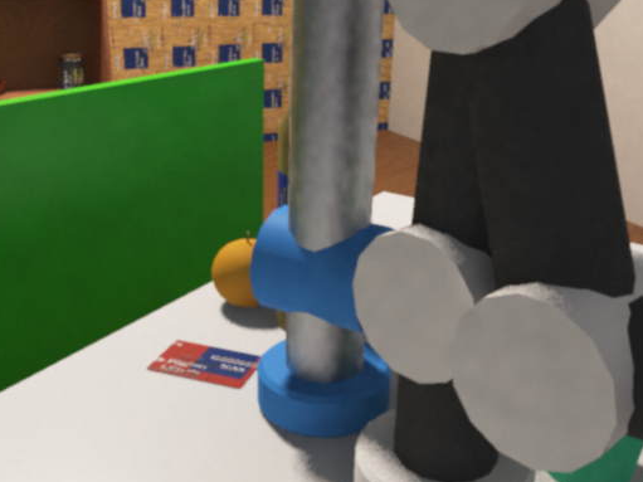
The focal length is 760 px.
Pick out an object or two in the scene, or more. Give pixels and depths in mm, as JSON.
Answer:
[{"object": "card", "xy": [206, 364], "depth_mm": 646}]

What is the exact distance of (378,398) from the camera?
1.839ft

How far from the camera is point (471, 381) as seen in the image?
377 mm

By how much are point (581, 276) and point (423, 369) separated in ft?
0.362

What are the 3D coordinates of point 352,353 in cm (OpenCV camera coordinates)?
(2.3, 8.2, 55.9)

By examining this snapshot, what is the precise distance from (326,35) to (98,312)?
2.078ft

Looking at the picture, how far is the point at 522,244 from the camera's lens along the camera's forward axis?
35.9 cm

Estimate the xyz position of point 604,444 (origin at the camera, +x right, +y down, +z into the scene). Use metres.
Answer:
(0.123, 0.088, 0.331)

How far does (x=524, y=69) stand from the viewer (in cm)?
34.8

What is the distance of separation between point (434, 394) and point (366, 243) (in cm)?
11.9

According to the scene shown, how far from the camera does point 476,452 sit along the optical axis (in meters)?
0.453

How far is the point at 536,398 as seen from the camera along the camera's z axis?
351 mm

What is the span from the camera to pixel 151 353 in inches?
26.08

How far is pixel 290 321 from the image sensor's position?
1.837 ft

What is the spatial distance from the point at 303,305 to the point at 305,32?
0.186 m
